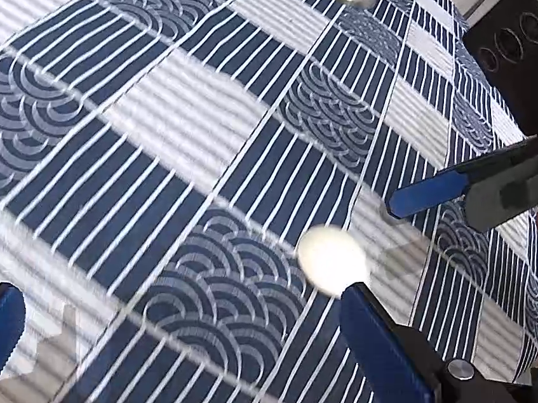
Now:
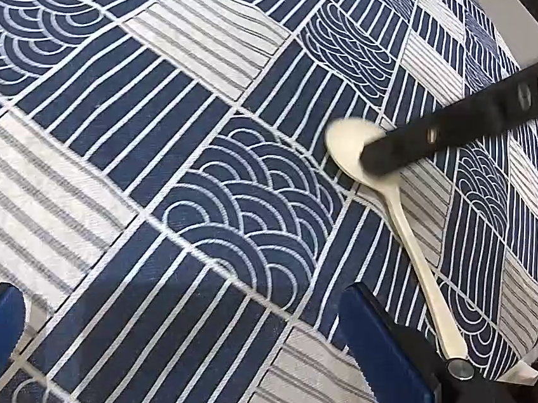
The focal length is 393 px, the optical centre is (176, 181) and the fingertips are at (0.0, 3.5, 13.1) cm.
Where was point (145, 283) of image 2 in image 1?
[129, 370]
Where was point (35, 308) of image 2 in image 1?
[36, 395]
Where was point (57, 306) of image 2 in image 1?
[54, 393]
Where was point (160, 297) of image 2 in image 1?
[142, 382]
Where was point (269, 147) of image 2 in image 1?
[241, 239]
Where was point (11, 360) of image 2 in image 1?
out of view
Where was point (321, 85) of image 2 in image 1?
[299, 162]
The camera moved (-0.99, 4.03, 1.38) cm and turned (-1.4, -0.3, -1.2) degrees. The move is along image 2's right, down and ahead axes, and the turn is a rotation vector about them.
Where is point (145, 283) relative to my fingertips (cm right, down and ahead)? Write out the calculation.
Match in image 1: (129, 370)
Lens distortion: too large to triangulate
Estimated depth ~ 14.5 cm
Right of the camera = (x - centre x) * depth / focal length = (145 - 176) * 14.5 / 393 = -1.1 cm
Down from the camera = (y - centre y) * depth / focal length = (283 - 181) * 14.5 / 393 = 3.8 cm
From the fingertips = (right, down, depth) - fingertips = (-1.1, 3.8, 14.5) - (0.0, 3.5, 13.1) = (-1.1, 0.3, 1.4) cm
If I closed now, would that point be between the fingertips? maybe
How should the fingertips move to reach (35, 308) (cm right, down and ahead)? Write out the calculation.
Match in image 1: (36, 395)
Lens distortion: too large to triangulate
Estimated depth ~ 12.9 cm
Right of the camera ~ -5.0 cm
Down from the camera ~ 4.5 cm
From the fingertips = (right, down, depth) - fingertips = (-5.0, 4.5, 12.9) - (0.0, 3.5, 13.1) = (-5.0, 1.0, -0.2) cm
If I closed now, would that point be between the fingertips? no
